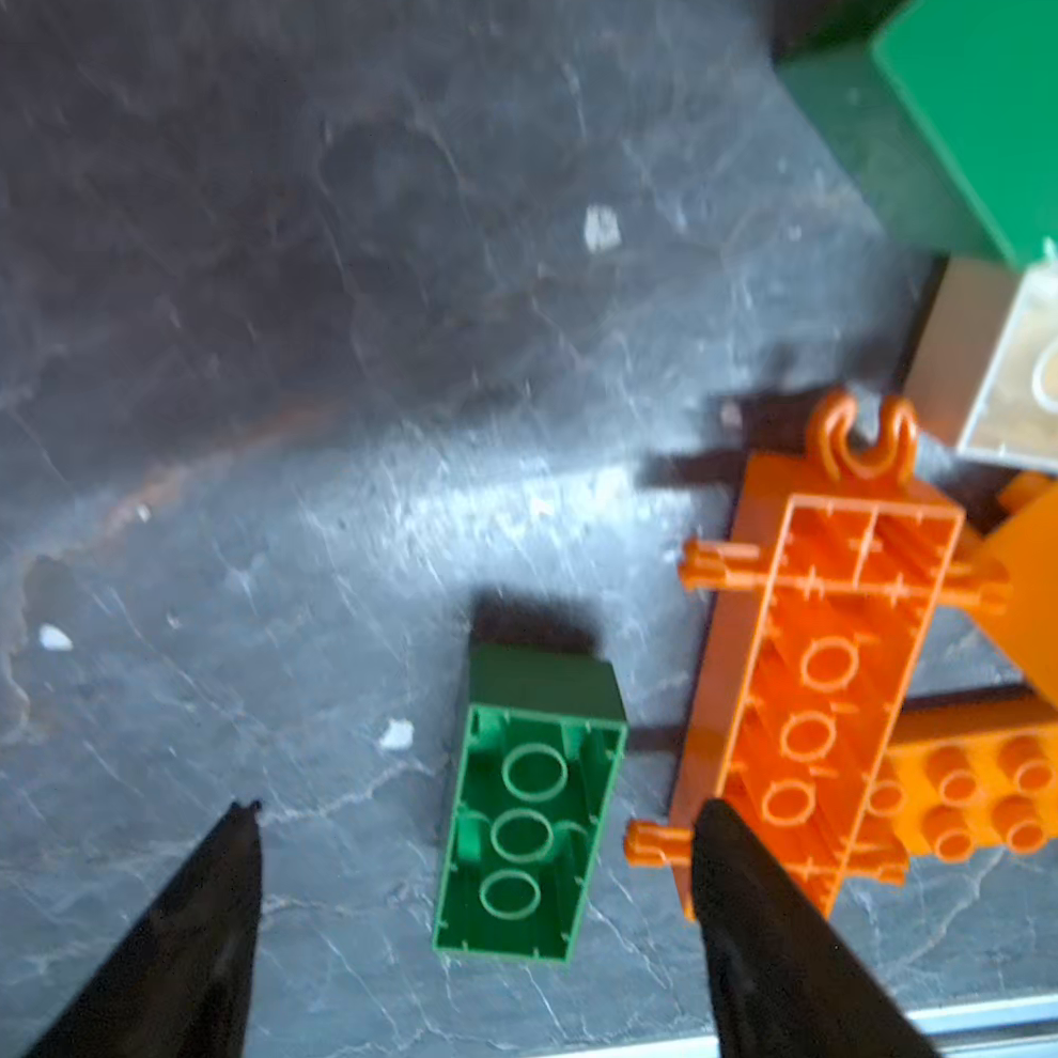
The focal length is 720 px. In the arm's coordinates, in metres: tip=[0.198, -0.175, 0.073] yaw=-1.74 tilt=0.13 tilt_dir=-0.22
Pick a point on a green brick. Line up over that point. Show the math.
Green brick: at (545, 729)
Spot straight below the gripper: (475, 578)
Gap right in the picture ≈ 0.014 m
Gap up in the picture ≈ -0.023 m
Picture right, in the arm's axes = (cos(yaw), sin(yaw)) = (cos(-1.74), sin(-1.74)) = (-0.168, -0.986)
Picture up, in the arm's axes = (-sin(yaw), cos(yaw)) = (0.986, -0.168)
Move = gap right · picture right + gap up · picture up = 0.014 · (-0.168, -0.986) + (-0.023) · (0.986, -0.168) = (-0.025, -0.010) m
Goal = tip + move = (0.198, -0.175) + (-0.025, -0.010) = (0.173, -0.185) m
Length of the move = √((-0.025)² + (-0.010)²) = 0.027 m
Lined up already (within 0.02 m)? 0.027 ≥ 0.02, so no
